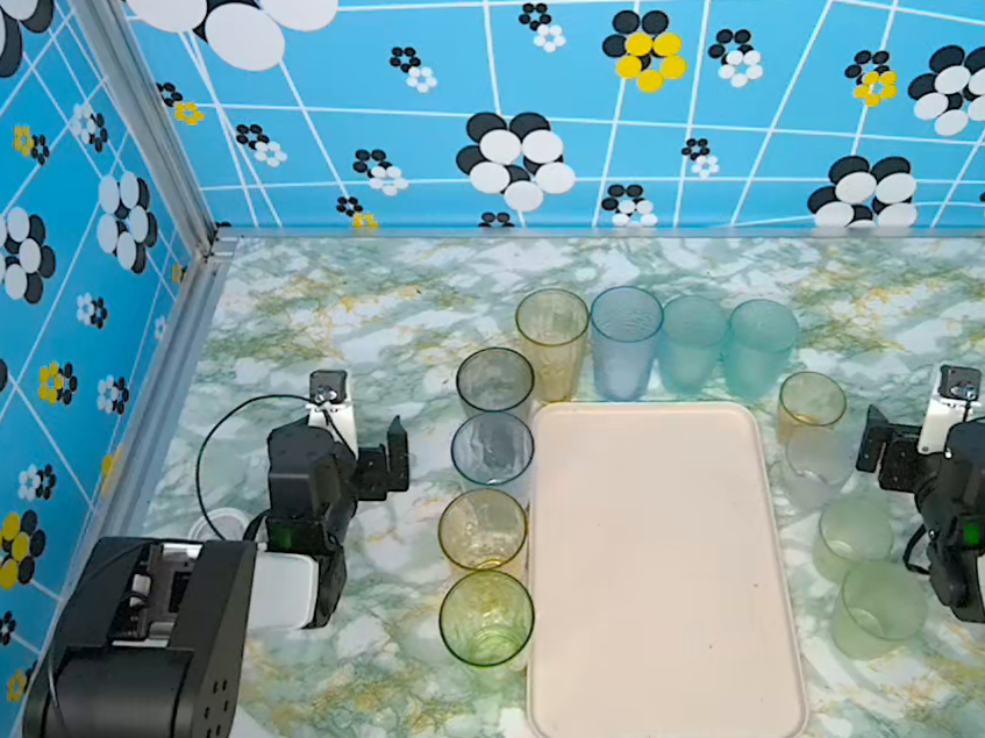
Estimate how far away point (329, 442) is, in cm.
75.3
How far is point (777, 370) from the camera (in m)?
1.005
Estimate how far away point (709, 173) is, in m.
1.205
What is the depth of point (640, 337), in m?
0.955
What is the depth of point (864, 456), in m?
0.892
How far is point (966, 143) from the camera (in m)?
1.154
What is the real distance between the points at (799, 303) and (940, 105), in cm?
31.1
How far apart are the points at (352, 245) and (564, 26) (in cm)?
43.6
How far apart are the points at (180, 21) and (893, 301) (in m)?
0.965
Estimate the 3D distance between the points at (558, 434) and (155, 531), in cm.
46.4
